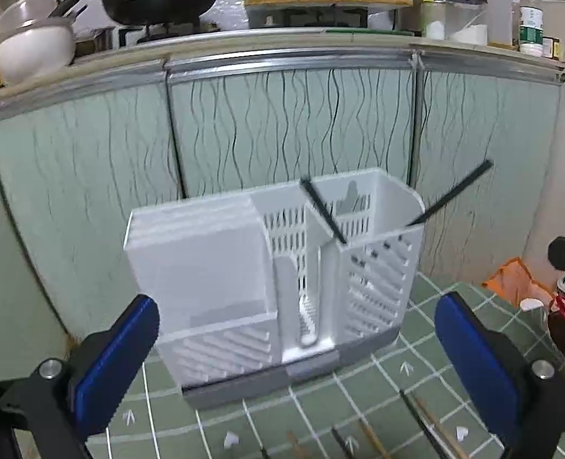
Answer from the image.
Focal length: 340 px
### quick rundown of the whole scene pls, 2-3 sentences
A white slotted plastic caddy stands on a green surface with white grid lines, with two dark sticks poking out of it. Behind it is a pale green patterned panel below a shelf holding pots and containers. Two blue and black gripper fingers show at the left and right edges, and the tips of several thin utensils or sticks are visible along the bottom.

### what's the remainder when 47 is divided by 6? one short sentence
The remainder is 5.

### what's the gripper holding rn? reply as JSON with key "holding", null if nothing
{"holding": null}

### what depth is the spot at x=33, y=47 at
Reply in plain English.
I'd say 433 millimeters.

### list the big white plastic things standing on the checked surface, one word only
Caddy

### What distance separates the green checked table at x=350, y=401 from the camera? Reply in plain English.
It's roughly 297 millimeters from the lens.

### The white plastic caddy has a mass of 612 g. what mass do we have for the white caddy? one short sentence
The white caddy has a mass of 612 g.

